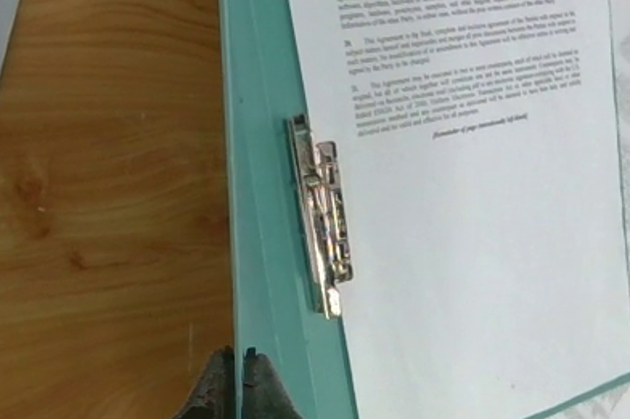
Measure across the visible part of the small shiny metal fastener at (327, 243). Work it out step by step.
True size ≈ 9.3 cm
Edge pixels: (310, 125), (338, 316)
Size in the image = sqrt((338 - 310)^2 + (316 - 125)^2) = 193 px
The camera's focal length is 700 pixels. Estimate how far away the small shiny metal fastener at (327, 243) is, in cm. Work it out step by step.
Depth = focal length * true size / size in the image = 700 * 9.3 / 193 = 33.7 cm
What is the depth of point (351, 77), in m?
0.339
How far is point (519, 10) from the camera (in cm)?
37.9
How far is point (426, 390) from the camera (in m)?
0.380
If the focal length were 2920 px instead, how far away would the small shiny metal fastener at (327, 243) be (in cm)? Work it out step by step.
Depth = focal length * true size / size in the image = 2920 * 9.3 / 193 = 140.7 cm
